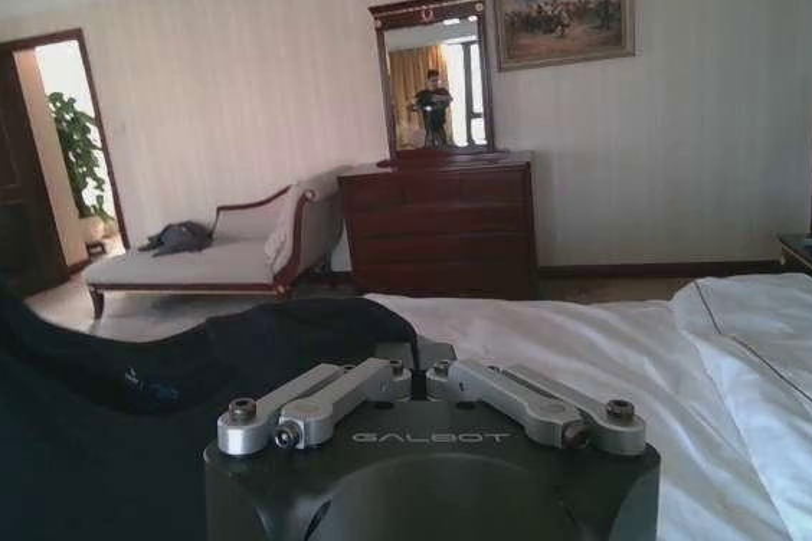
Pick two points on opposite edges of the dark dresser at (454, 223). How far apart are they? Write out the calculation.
Real size ~ 112.9 cm
Endpoints: (346, 220), (533, 226)
Size in the image = sqrt((533 - 346)**2 + (226 - 220)**2) = 187 px
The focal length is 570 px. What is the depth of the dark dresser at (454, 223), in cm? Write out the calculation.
Distance from the camera = focal length * real size / size in the image = 570 * 112.9 / 187 = 344.1 cm
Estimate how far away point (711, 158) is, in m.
3.327
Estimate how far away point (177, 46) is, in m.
4.093
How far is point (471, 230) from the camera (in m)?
3.341
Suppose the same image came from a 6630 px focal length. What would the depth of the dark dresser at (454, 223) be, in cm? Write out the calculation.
Distance from the camera = focal length * real size / size in the image = 6630 * 112.9 / 187 = 4002.8 cm
